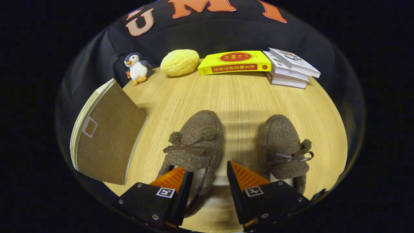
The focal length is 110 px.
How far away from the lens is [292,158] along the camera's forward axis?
0.338 ft

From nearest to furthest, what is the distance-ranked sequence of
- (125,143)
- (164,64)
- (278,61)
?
1. (125,143)
2. (278,61)
3. (164,64)

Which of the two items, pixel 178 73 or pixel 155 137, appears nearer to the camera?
pixel 155 137

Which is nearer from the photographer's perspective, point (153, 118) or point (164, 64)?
point (153, 118)

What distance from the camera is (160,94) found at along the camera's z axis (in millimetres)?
356

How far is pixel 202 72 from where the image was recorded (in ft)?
1.181

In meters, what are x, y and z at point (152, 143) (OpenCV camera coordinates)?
(-0.153, 0.065, 0.242)

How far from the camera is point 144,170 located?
0.197 meters

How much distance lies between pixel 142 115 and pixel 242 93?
29.8 centimetres

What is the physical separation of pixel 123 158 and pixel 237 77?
0.447 metres

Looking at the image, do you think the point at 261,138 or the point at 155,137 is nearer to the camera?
the point at 261,138

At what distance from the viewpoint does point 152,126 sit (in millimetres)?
274

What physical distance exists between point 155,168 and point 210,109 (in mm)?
217

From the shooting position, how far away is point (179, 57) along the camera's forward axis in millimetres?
326

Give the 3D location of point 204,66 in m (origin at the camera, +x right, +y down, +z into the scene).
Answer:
(-0.024, -0.231, 0.344)

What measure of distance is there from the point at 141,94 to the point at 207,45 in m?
0.479

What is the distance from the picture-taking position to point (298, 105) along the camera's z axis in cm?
22.9

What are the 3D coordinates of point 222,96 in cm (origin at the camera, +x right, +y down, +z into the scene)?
(3.4, -8.1, 29.2)

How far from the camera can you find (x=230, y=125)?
0.774 feet

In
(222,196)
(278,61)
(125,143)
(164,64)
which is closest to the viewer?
(222,196)

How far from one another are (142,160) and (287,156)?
1.004 ft

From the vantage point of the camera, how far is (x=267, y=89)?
28.2 cm

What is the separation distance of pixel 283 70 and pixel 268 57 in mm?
109
